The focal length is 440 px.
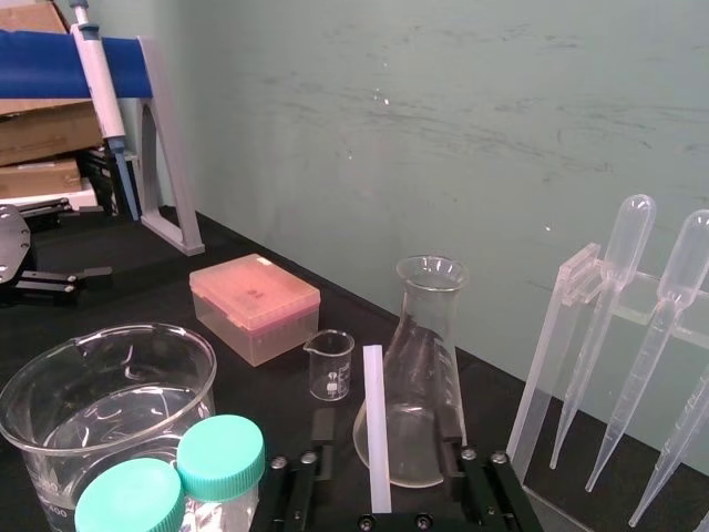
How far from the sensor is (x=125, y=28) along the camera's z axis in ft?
4.60

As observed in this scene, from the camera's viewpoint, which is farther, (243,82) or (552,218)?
(243,82)

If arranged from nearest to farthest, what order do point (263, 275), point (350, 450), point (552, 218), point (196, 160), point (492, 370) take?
point (350, 450) → point (492, 370) → point (263, 275) → point (552, 218) → point (196, 160)

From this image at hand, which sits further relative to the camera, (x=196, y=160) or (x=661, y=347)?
(x=196, y=160)

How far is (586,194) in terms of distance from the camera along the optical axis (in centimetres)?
56.9

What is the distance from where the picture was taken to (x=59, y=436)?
0.760 feet

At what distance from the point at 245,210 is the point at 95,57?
2.360 ft

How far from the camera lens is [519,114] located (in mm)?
601

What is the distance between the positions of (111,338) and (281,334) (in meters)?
0.18

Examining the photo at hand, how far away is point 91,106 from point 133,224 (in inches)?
49.58

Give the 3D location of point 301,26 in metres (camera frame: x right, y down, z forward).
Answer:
(-0.112, -0.481, 0.844)

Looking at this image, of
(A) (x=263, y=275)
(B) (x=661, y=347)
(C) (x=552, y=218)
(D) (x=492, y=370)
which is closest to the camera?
(B) (x=661, y=347)

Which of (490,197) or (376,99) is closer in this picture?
(490,197)

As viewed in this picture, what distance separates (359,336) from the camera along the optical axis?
466 millimetres

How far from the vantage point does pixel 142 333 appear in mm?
255

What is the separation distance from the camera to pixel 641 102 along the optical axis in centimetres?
49.8

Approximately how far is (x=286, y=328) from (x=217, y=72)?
36.53 inches

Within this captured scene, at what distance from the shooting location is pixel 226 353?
0.43 m

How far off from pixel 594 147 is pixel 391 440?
0.46m

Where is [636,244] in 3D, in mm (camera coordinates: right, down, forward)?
(117, -12, 183)

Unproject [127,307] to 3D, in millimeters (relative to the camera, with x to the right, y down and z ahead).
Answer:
(-267, 40, 501)

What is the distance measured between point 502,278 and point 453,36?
37.3 centimetres

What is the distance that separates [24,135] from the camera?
1.55m
